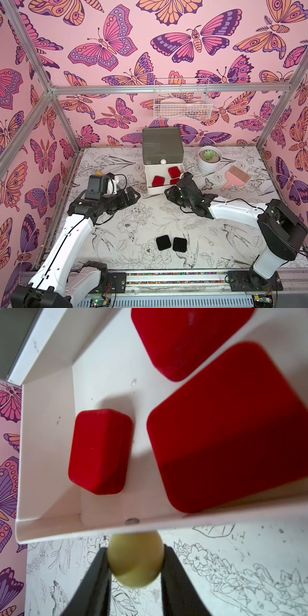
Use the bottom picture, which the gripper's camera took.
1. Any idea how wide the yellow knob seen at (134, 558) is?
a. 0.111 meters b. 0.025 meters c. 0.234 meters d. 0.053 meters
b
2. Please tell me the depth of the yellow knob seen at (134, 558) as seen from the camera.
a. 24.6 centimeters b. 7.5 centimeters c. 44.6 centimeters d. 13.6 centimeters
b
